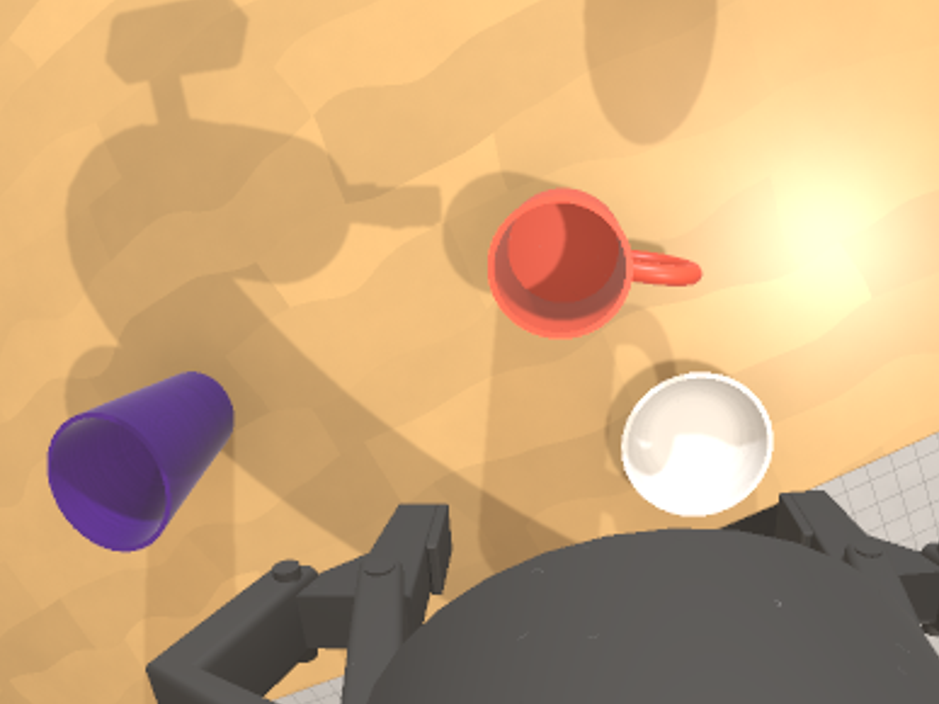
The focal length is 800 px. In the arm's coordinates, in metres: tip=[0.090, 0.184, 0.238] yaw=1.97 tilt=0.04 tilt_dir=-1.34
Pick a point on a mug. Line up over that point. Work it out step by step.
Mug: pixel (571, 265)
Where the gripper would land: (592, 274)
Offset right in the picture: about -0.011 m
Offset up in the picture: about 0.005 m
Picture right, in the arm's axes = (cos(yaw), sin(yaw)) = (cos(1.97), sin(1.97)) = (-0.389, 0.921)
Picture up, in the arm's axes = (-sin(yaw), cos(yaw)) = (-0.921, -0.389)
Move = offset right * picture right + offset up * picture up = -0.011 * (-0.389, 0.921) + 0.005 * (-0.921, -0.389) = (0.000, -0.012) m
Target = tip + move = (0.090, 0.184) + (0.000, -0.012) = (0.090, 0.172) m
Distance to move = sqrt(0.000^2 + (-0.012)^2) = 0.012 m
Lined up already (within 0.02 m)? 0.012 < 0.02, so yes
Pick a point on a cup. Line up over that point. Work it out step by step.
Cup: pixel (122, 472)
Where the gripper would land: (592, 274)
Offset right in the picture: about -0.272 m
Offset up in the picture: about -0.089 m
Picture right, in the arm's axes = (cos(yaw), sin(yaw)) = (cos(1.97), sin(1.97)) = (-0.389, 0.921)
Picture up, in the arm's axes = (-sin(yaw), cos(yaw)) = (-0.921, -0.389)
Move = offset right * picture right + offset up * picture up = -0.272 * (-0.389, 0.921) + (-0.089) * (-0.921, -0.389) = (0.188, -0.216) m
Target = tip + move = (0.090, 0.184) + (0.188, -0.216) = (0.278, -0.032) m
Distance to move = sqrt(0.188^2 + (-0.216)^2) = 0.286 m
Lined up already (within 0.02 m)? 0.286 >= 0.02, so no
